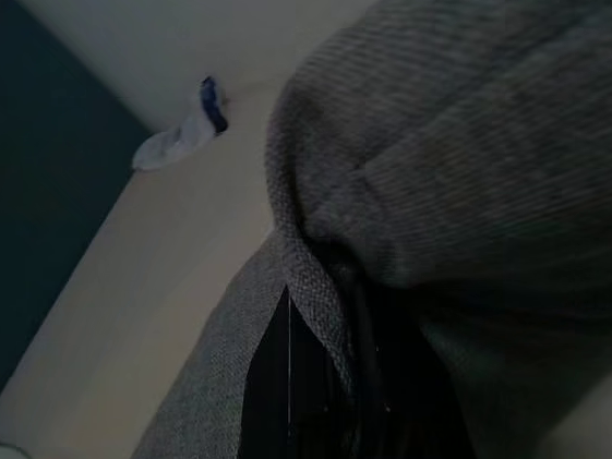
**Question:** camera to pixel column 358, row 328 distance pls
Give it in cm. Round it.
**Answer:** Seen from the camera, pixel column 358, row 328 lies at a depth of 7cm.

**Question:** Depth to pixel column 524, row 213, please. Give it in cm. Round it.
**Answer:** Relative to the camera, pixel column 524, row 213 sits at a depth of 6cm.

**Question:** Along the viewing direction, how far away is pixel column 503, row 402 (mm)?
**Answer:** The distance from the camera to pixel column 503, row 402 is 107mm.

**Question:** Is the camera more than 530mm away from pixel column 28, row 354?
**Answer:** yes

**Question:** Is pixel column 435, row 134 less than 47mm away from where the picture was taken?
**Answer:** no

